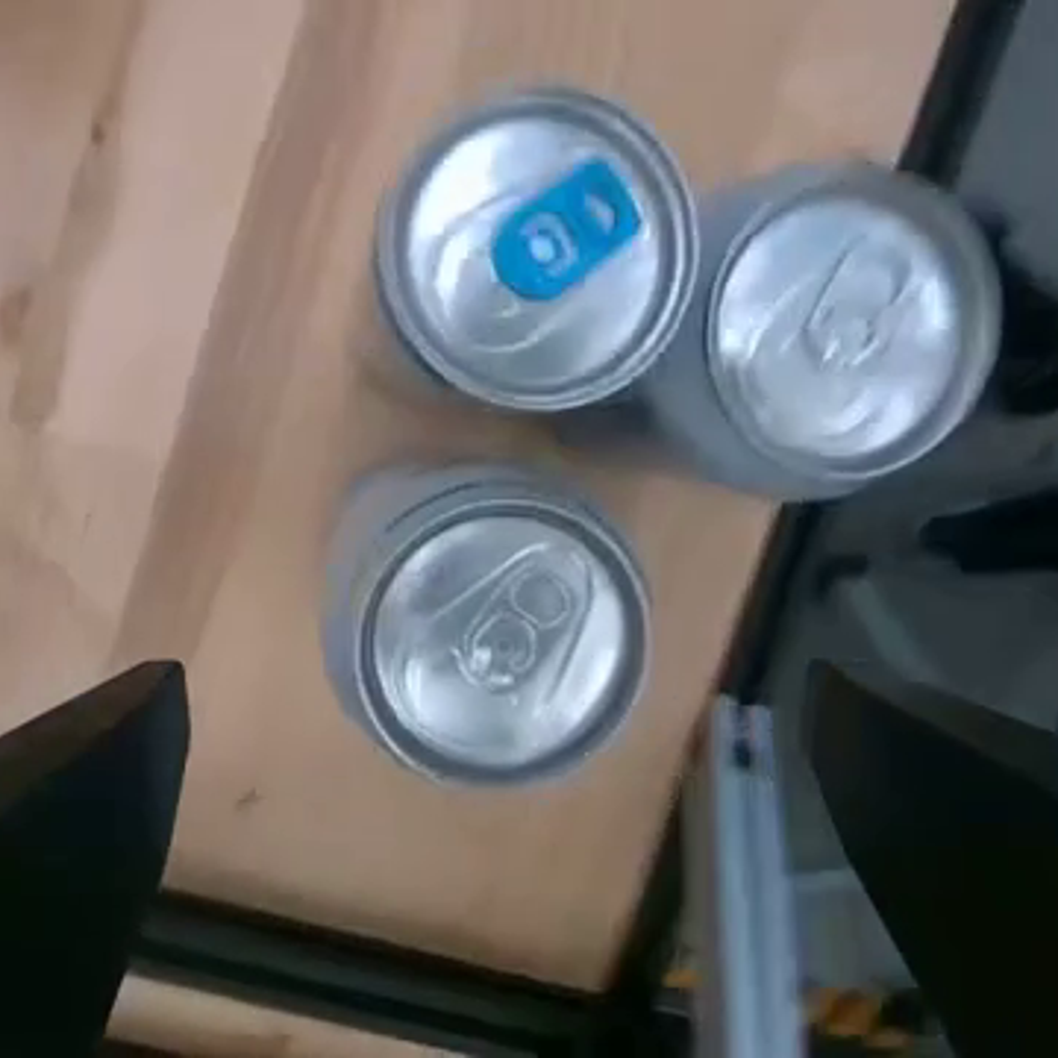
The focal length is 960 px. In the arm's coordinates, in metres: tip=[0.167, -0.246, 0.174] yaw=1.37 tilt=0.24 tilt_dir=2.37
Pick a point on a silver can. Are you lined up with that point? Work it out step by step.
Silver can: at (504, 624)
Where the gripper would land: (422, 602)
Gap right in the image: about 0.014 m
Gap up in the image: about -0.003 m
Image right, in the arm's axes = (cos(yaw), sin(yaw)) = (cos(1.37), sin(1.37)) = (0.199, 0.980)
Image up, in the arm's axes = (-sin(yaw), cos(yaw)) = (-0.980, 0.199)
Move = gap right * image right + gap up * image up = 0.014 * (0.199, 0.980) + (-0.003) * (-0.980, 0.199) = (0.006, 0.013) m
Target = tip + move = (0.167, -0.246) + (0.006, 0.013) = (0.173, -0.233) m
Length of the move = sqrt(0.006^2 + 0.013^2) = 0.014 m
Lined up (within 0.02 m)? 0.014 < 0.02, so yes
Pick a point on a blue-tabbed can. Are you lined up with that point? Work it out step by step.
Blue-tabbed can: at (536, 242)
Where the gripper would land: (422, 602)
Gap right in the image: about 0.017 m
Gap up in the image: about 0.060 m
Image right, in the arm's axes = (cos(yaw), sin(yaw)) = (cos(1.37), sin(1.37)) = (0.199, 0.980)
Image up, in the arm's axes = (-sin(yaw), cos(yaw)) = (-0.980, 0.199)
Move = gap right * image right + gap up * image up = 0.017 * (0.199, 0.980) + 0.060 * (-0.980, 0.199) = (-0.055, 0.029) m
Target = tip + move = (0.167, -0.246) + (-0.055, 0.029) = (0.112, -0.217) m
Length of the move = sqrt((-0.055)^2 + 0.029^2) = 0.062 m
Lined up (within 0.02 m)? 0.062 >= 0.02, so no
